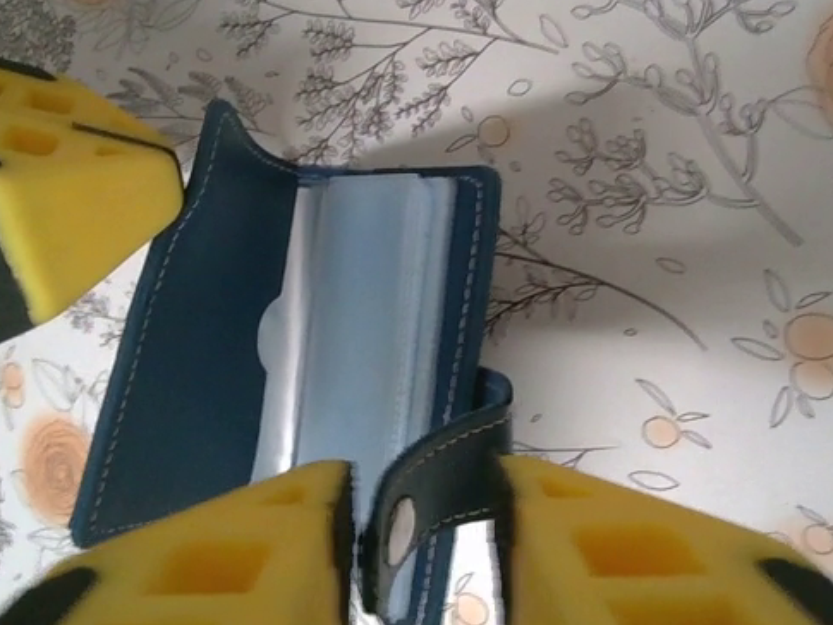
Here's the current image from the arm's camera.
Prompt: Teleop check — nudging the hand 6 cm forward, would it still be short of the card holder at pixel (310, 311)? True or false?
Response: True

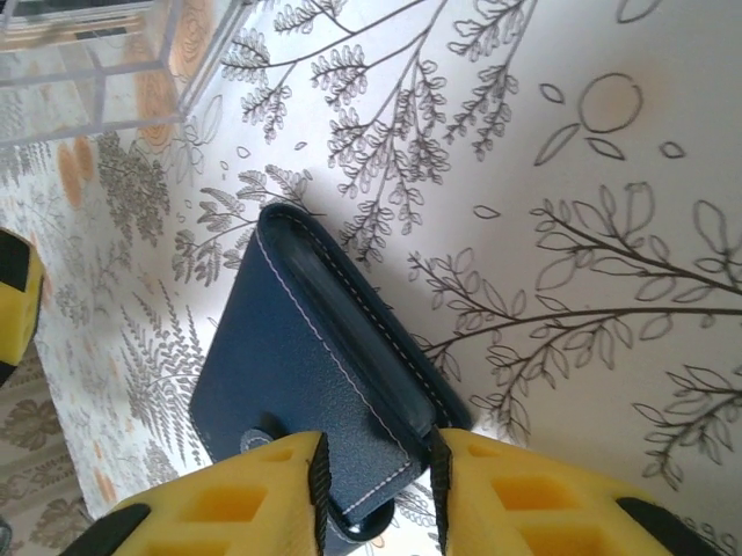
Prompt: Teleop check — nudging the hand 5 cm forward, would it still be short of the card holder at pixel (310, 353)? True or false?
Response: False

